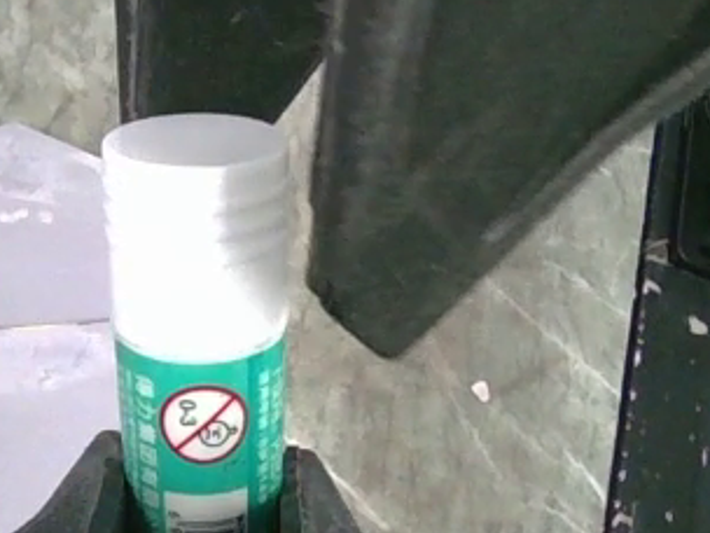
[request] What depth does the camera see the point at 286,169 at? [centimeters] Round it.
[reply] 10
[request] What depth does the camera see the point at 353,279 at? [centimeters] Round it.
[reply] 8
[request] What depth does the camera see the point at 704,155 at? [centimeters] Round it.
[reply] 56
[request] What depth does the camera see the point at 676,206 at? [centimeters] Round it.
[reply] 55
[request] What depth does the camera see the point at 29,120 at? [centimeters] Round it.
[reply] 44
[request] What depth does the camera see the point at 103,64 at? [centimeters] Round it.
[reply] 46
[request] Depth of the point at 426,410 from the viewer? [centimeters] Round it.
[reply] 46
